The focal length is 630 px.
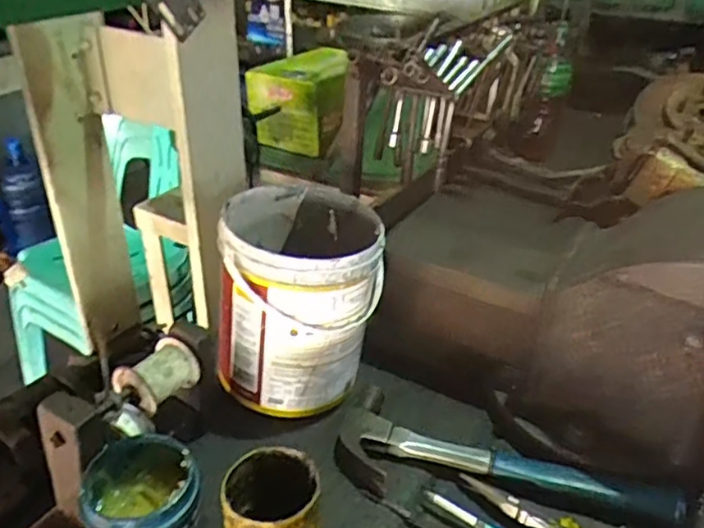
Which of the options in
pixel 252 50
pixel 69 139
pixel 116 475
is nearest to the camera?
pixel 116 475

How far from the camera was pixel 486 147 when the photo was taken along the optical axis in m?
1.219

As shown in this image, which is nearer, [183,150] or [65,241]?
[183,150]

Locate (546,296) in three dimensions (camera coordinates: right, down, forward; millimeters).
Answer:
(193, 32, 624)

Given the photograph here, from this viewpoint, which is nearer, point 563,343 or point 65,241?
point 563,343

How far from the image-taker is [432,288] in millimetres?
725

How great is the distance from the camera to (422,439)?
2.136 feet

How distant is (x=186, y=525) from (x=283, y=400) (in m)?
0.202

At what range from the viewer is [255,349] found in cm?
66.3

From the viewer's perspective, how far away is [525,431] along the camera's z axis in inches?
25.89

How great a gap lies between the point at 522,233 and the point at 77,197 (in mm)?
804

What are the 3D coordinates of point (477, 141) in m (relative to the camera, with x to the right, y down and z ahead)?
(0.238, -0.234, 1.195)

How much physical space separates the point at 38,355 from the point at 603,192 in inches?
58.82

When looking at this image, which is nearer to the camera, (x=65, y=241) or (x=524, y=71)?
(x=65, y=241)

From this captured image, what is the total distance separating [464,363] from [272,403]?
0.241m

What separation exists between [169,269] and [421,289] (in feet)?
2.876

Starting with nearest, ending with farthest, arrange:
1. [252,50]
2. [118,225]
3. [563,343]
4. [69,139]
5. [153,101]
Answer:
[563,343] < [153,101] < [69,139] < [118,225] < [252,50]

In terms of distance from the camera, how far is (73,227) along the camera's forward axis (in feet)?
3.409

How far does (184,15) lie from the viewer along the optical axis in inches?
25.27

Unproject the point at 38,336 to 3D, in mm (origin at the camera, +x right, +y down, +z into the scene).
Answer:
(-850, 197, 1699)

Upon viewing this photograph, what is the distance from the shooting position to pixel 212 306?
0.898m

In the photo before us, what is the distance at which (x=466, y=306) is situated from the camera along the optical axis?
71.7 cm

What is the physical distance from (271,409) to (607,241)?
40.5cm
